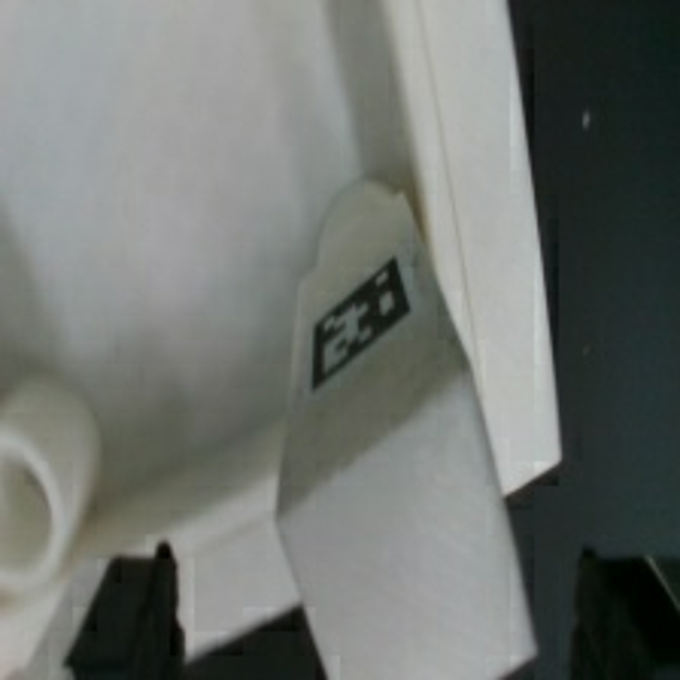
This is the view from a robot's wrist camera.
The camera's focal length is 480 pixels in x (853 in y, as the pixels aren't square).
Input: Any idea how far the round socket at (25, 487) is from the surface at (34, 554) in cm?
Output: 1.4 cm
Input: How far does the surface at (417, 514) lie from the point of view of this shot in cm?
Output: 7.0 cm
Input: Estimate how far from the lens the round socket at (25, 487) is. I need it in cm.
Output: 15.7 cm
